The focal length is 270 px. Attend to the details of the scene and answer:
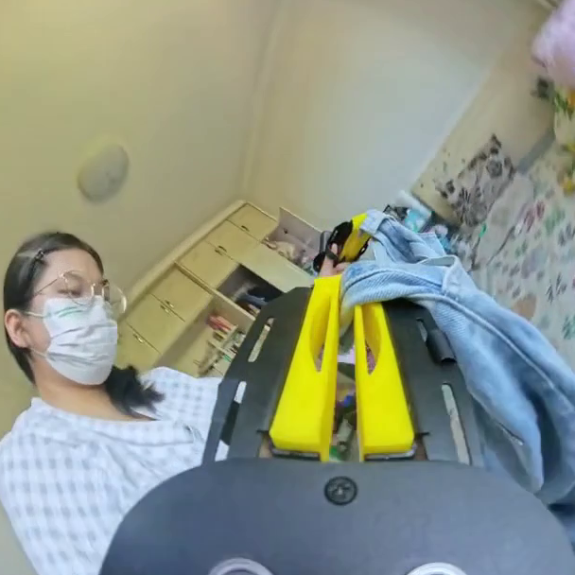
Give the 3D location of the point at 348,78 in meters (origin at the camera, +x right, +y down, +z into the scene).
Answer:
(0.456, -1.877, 1.903)

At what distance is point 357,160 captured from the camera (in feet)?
7.869

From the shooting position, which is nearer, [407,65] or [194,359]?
[407,65]

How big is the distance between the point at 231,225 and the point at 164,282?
109.9cm

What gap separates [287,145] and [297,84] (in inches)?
26.92

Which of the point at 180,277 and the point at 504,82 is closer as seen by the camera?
the point at 504,82

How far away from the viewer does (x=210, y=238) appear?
3257 mm

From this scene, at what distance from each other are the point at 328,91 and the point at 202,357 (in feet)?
10.344

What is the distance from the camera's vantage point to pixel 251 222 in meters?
3.477

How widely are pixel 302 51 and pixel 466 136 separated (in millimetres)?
1709

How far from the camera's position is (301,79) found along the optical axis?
214.3cm

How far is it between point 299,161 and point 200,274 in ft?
5.529

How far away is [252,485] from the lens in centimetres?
4.7

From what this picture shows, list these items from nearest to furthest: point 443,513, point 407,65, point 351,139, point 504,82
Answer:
1. point 443,513
2. point 504,82
3. point 407,65
4. point 351,139

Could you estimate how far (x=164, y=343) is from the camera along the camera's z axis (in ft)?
8.644

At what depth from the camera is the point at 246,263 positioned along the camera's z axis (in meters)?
3.168

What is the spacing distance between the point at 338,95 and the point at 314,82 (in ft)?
0.916

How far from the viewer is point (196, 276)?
9.781ft

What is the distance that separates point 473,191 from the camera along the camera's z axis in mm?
1579

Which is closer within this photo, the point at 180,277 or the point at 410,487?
the point at 410,487

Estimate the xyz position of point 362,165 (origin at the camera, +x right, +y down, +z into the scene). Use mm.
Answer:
(711, -1224, 2405)

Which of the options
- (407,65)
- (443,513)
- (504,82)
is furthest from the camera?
(407,65)

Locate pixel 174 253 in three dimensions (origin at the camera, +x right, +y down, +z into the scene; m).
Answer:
(-1.331, -0.380, 3.008)
